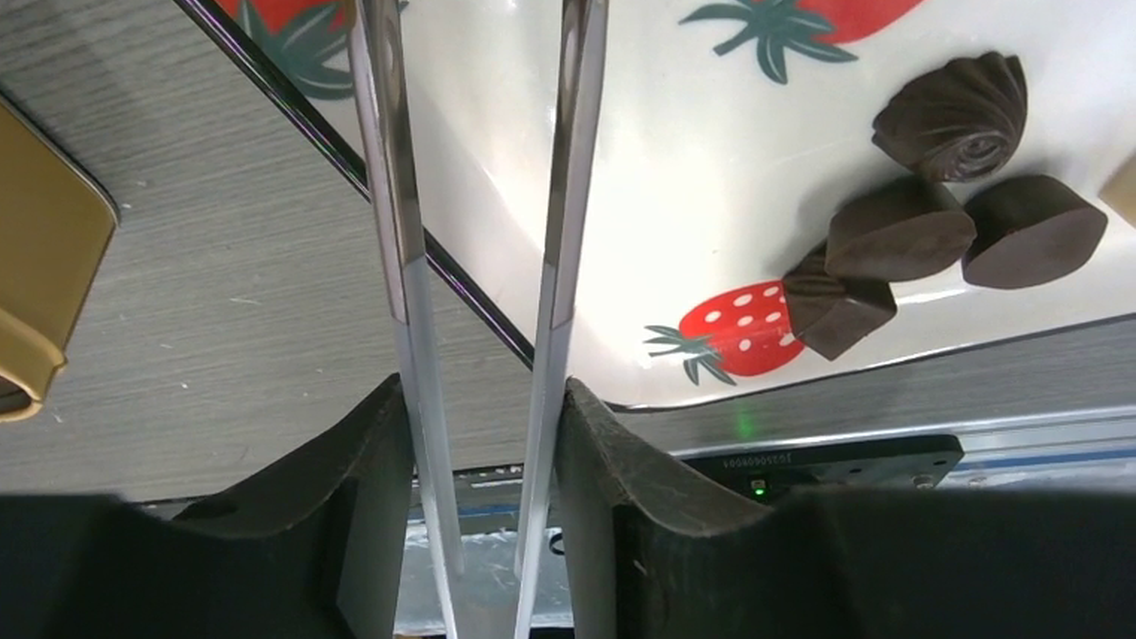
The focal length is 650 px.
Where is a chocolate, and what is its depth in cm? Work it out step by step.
Position in the image: (948, 124)
Endpoints: (941, 69), (962, 181)
Apparent span = sqrt((962 - 941)^2 + (181 - 69)^2) = 114 px
Real span ≈ 2.5 cm
Distance from the camera = focal length * real span / apparent span = 650 * 2.5 / 114 = 14.3 cm
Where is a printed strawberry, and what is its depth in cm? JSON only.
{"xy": [733, 336], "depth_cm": 23.2}
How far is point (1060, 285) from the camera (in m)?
0.194
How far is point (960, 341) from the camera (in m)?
0.212
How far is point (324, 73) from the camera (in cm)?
13.1
